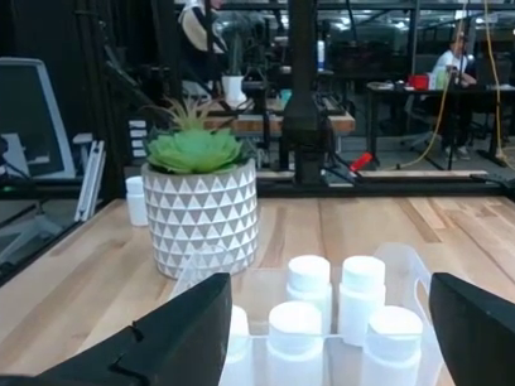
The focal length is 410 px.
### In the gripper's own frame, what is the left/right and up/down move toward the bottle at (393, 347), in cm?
The in-plane displacement from the gripper axis to the bottle at (393, 347) amounts to 4.4 cm to the right and 9.9 cm down.

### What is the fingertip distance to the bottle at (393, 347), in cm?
About 15.5 cm from the bottle at (393, 347).

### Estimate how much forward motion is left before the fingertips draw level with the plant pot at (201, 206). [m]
Roughly 0.321 m.

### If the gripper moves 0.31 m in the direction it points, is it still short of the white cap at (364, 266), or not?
nope

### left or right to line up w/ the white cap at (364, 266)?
Going by the photo, right.

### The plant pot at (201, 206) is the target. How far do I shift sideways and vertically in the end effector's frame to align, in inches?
The in-plane displacement from the gripper axis to the plant pot at (201, 206) amounts to 4.7 in to the left and 3.0 in down.

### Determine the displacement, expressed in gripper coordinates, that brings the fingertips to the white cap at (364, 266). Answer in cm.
The TCP reaches the white cap at (364, 266) after a tool-frame translation of 3.9 cm to the right, 9.2 cm down and 20.6 cm forward.

